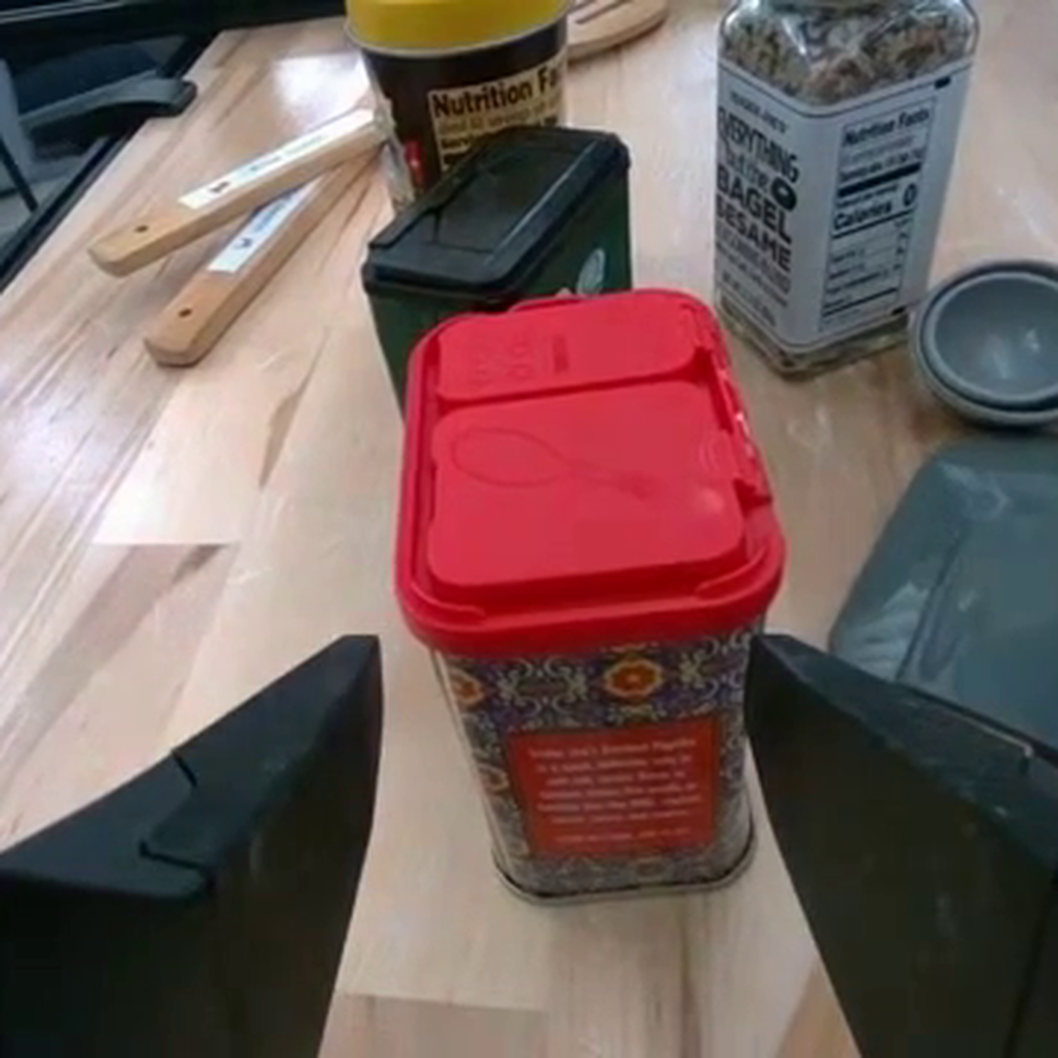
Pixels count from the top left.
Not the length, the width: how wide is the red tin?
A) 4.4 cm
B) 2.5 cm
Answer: A
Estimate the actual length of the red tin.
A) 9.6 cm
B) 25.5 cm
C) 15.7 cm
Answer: A
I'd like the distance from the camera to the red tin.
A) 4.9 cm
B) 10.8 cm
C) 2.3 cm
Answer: B
